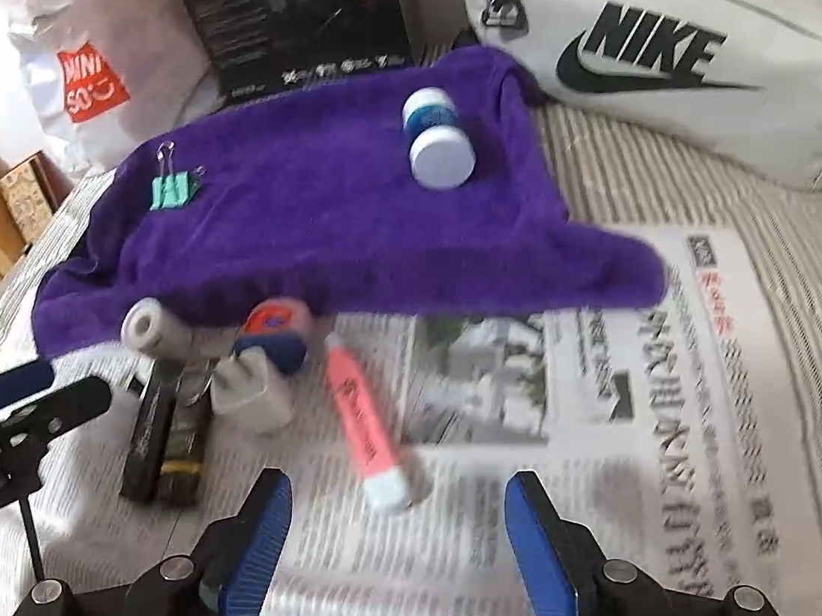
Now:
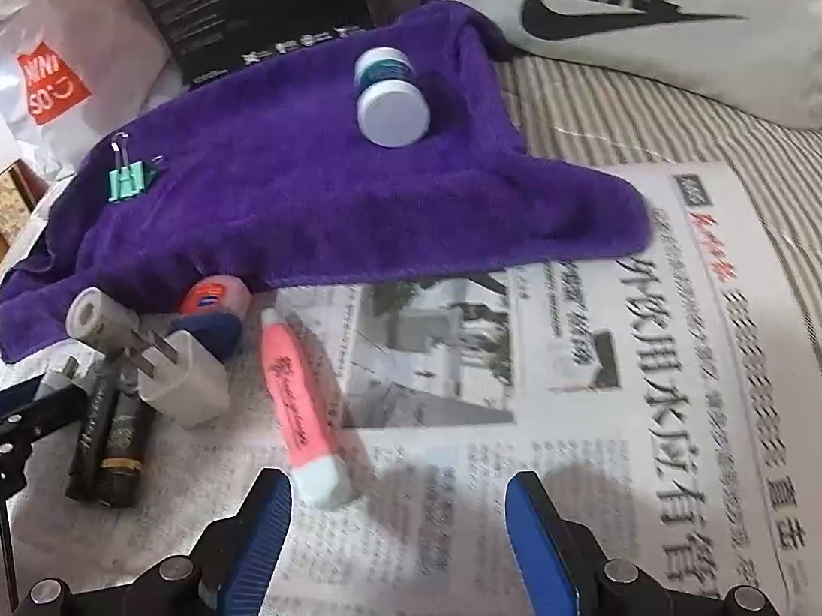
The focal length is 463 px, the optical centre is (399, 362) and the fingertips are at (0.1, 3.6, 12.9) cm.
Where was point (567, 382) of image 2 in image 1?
[592, 412]
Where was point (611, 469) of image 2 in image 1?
[625, 485]
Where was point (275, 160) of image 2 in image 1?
[322, 189]
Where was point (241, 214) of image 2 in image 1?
[296, 241]
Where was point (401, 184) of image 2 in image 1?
[459, 240]
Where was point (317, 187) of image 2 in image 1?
[367, 223]
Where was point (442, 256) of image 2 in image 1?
[489, 300]
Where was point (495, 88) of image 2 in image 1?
[537, 147]
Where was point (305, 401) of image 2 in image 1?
[371, 419]
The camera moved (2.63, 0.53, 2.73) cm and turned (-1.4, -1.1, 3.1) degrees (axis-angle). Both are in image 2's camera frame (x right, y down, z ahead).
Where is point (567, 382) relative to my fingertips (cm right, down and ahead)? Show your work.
In image 1: (592, 412)
Lens distortion: too large to triangulate
Depth by eye: about 14.5 cm
Right of the camera: about 5.6 cm
Down from the camera: about 0.7 cm
Offset = (right, down, depth) - fingertips = (5.6, 0.7, 14.5) - (0.1, 3.6, 12.9) = (5.5, -2.9, 1.6) cm
Between the fingers? no
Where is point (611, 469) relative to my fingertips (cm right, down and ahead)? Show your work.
In image 1: (625, 485)
Lens distortion: too large to triangulate
Depth by eye: about 12.6 cm
Right of the camera: about 6.4 cm
Down from the camera: about 3.2 cm
Offset = (right, down, depth) - fingertips = (6.4, 3.2, 12.6) - (0.1, 3.6, 12.9) = (6.3, -0.4, -0.3) cm
Between the fingers? no
